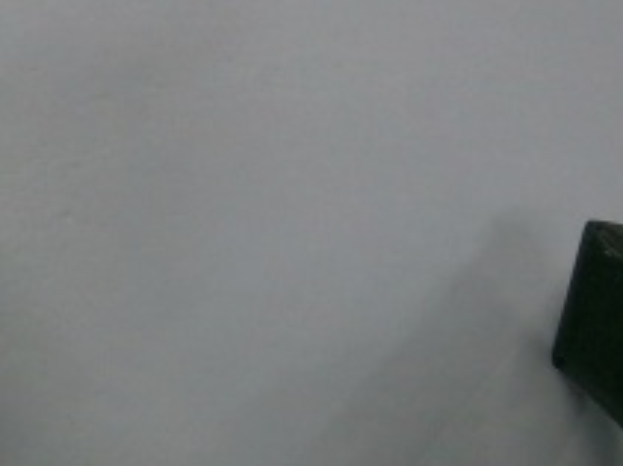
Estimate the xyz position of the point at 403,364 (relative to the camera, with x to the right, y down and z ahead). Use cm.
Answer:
(1.3, 2.0, 10.1)

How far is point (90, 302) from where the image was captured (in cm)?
9.5

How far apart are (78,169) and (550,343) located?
82 millimetres

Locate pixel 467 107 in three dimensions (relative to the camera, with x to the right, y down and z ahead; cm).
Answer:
(2.8, -2.3, 12.5)

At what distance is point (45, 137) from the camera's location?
0.349 ft

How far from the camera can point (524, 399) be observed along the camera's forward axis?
4.02 inches

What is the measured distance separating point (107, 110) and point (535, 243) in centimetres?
7.7

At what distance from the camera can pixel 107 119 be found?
0.362 ft

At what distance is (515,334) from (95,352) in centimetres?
6.5

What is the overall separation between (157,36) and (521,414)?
9.0 cm

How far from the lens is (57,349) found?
0.091 m

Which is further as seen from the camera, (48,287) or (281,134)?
(281,134)

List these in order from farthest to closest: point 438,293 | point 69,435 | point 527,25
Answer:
point 527,25 → point 438,293 → point 69,435

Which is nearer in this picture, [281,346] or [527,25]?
[281,346]

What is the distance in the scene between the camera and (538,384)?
10.4cm

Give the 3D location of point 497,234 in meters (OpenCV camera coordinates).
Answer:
(0.030, 0.000, 0.114)

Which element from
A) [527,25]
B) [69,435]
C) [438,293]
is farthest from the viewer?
[527,25]

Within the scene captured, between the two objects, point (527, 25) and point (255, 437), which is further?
point (527, 25)

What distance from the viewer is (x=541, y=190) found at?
0.394 feet

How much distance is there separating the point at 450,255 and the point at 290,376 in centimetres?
3.4

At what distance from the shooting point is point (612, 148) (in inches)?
5.00

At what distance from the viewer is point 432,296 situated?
10.7 centimetres
